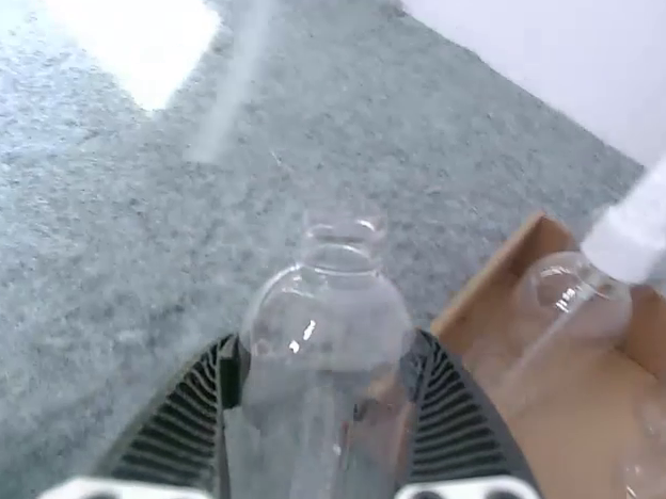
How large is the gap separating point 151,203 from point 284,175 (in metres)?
0.10

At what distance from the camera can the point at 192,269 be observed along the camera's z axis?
12.18 inches

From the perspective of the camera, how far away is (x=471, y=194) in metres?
0.40

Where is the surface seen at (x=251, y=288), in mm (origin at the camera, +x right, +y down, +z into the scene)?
(-52, 25, 308)

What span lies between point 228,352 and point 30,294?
0.22m

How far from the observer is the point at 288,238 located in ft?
1.11

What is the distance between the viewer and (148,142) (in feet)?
1.23

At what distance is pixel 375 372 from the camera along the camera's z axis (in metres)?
0.13

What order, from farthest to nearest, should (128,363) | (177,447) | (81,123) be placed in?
1. (81,123)
2. (128,363)
3. (177,447)

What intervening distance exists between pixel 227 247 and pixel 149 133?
128 millimetres

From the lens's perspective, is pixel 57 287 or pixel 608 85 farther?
pixel 608 85

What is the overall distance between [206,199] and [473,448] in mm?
295

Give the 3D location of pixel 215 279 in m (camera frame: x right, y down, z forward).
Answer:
(-0.075, 0.019, 0.307)

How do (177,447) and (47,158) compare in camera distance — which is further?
(47,158)

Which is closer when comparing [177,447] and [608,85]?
[177,447]

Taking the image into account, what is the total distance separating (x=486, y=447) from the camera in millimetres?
87

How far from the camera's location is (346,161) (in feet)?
1.31

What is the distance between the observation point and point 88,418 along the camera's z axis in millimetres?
248

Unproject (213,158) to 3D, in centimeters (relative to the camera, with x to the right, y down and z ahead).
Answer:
(-9.2, -7.1, 37.6)

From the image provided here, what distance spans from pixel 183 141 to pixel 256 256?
0.414 feet

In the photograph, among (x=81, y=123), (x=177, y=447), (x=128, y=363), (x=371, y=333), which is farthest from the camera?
(x=81, y=123)

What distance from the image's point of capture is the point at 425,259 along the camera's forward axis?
1.158ft

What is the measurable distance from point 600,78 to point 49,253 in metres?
0.50
